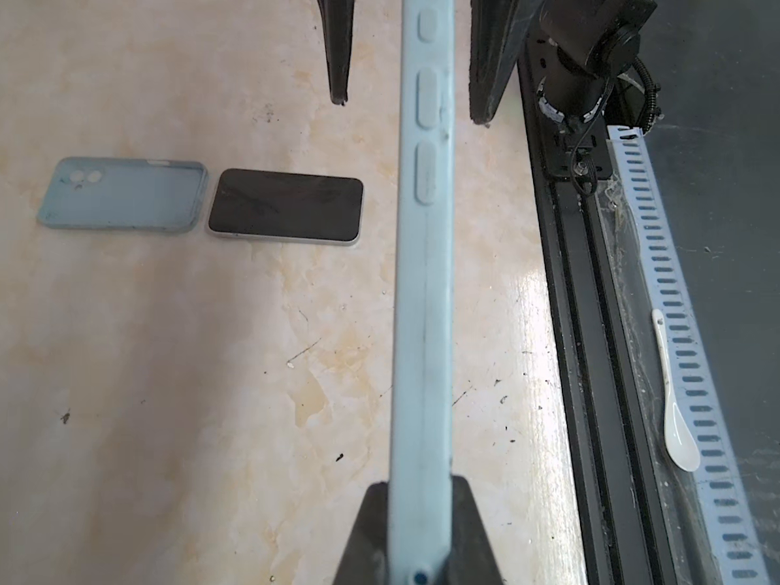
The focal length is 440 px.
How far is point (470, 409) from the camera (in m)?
0.37
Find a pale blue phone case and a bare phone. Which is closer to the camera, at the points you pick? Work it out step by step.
Pale blue phone case: at (425, 291), depth ≈ 7.7 cm
Bare phone: at (284, 212), depth ≈ 43.4 cm
Depths: 7.7 < 43.4
Answer: pale blue phone case
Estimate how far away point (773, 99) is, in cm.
52.5
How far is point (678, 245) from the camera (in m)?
0.44
